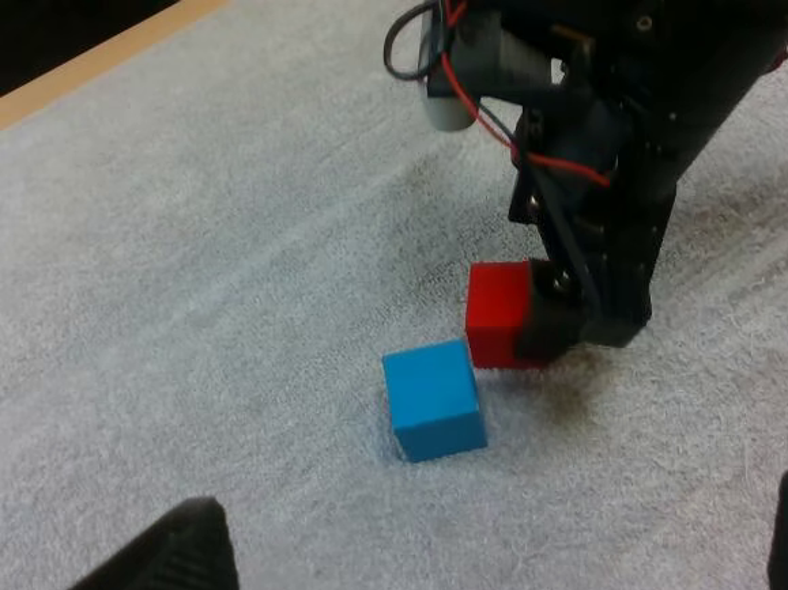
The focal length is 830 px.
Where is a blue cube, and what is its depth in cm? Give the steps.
Location: (433, 400)
Opposite edges: (420, 346), (445, 455)
Span in the image = sqrt((445 - 420)^2 + (455 - 346)^2) = 112 px
Physical span: about 5.2 cm
Depth = focal length * physical span / span in the image = 830 * 5.2 / 112 = 38.5 cm
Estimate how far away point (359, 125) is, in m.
0.53
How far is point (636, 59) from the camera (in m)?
0.27
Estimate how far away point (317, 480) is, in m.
0.39
